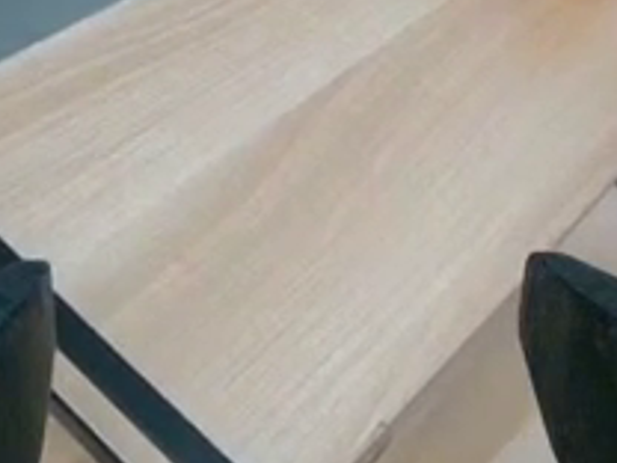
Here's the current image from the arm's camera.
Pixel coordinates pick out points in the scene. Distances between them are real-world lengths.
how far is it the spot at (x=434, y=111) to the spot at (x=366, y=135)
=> 35 mm.
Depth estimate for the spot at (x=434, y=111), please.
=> 392 mm.
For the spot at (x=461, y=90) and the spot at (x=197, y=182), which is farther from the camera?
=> The spot at (x=461, y=90).
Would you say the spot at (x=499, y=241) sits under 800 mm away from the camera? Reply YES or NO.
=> YES.
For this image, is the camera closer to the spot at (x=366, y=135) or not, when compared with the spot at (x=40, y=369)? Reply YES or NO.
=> NO.
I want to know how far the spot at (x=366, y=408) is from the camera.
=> 301 mm.
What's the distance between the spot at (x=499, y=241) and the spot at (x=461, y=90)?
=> 78 mm.
